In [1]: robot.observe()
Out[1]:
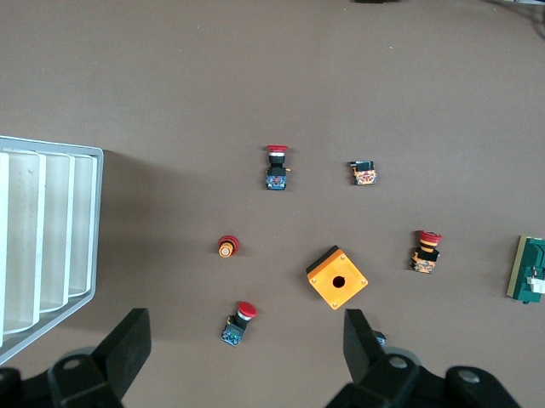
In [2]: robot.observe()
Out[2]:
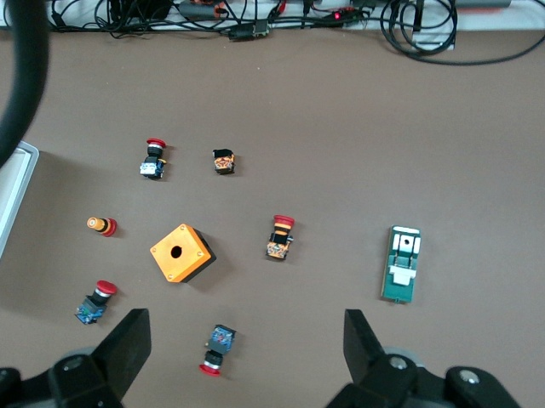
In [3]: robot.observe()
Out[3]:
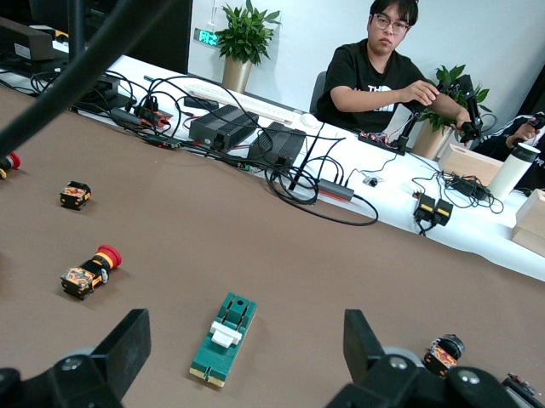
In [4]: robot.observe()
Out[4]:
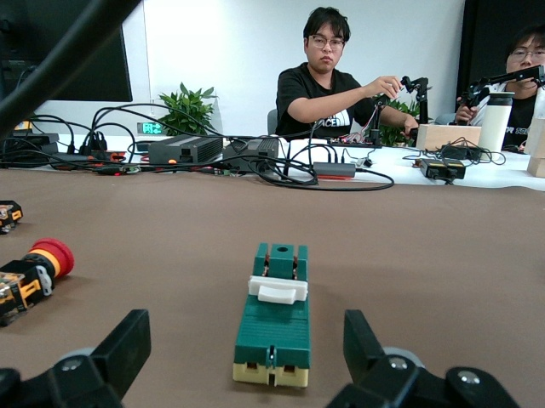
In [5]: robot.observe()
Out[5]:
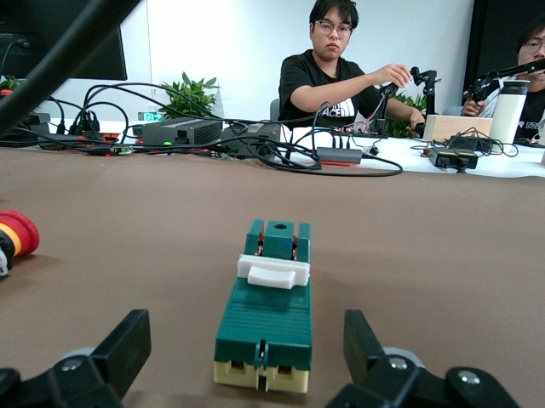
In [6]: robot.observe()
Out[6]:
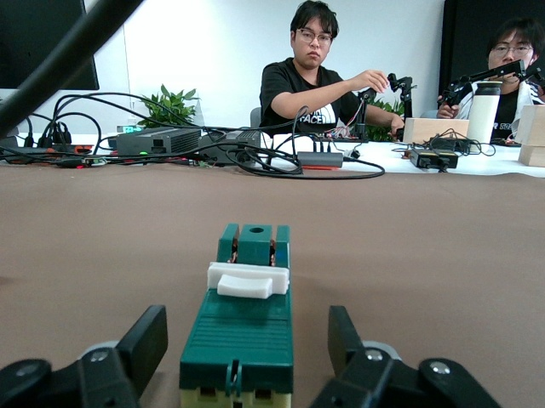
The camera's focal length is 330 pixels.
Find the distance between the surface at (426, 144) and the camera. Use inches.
42.4
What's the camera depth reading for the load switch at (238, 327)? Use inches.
5.5
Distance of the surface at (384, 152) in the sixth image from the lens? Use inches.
39.0
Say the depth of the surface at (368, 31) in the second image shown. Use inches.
26.9
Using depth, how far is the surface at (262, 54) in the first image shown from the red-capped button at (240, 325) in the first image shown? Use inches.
19.7
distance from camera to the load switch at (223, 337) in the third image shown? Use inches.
15.5
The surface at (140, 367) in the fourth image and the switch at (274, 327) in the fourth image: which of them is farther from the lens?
switch at (274, 327) in the fourth image
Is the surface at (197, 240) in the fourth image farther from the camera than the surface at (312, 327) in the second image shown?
Nope.
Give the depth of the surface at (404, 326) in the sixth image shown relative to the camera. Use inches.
7.6
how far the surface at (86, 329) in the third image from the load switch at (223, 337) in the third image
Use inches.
6.8
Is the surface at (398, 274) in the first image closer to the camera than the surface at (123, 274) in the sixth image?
Nope.
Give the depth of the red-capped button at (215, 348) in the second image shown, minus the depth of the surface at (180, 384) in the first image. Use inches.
-4.3
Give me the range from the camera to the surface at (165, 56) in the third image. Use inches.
35.6
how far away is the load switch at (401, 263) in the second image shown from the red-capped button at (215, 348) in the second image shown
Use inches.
13.3
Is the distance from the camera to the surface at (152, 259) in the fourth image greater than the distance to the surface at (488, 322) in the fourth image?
Yep.
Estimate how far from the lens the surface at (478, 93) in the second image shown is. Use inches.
23.8
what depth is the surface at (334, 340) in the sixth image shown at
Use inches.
5.5
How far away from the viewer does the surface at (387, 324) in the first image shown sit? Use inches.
25.6
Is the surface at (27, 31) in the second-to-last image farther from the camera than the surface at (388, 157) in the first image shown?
Yep.
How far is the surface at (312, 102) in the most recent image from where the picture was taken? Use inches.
50.1
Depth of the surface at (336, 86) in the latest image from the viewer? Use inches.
49.1
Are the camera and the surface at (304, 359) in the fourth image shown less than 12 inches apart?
Yep.
